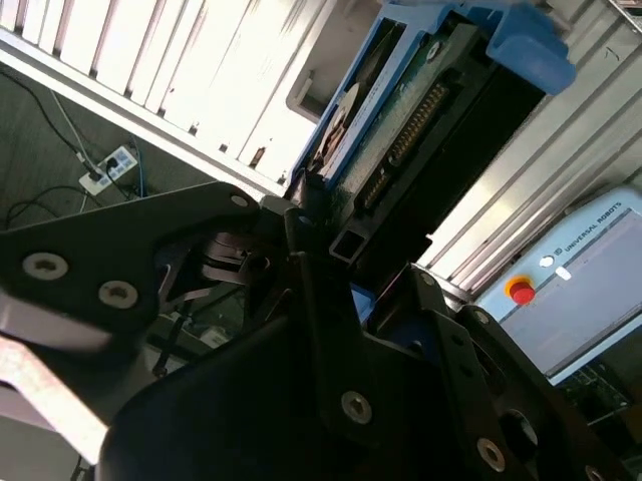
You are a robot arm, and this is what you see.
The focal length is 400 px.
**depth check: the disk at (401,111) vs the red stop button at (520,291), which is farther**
The red stop button, it's more distant.

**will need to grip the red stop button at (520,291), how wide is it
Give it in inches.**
Maybe 1.3 in.

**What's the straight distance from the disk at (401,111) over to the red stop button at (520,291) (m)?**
I get 0.474 m.

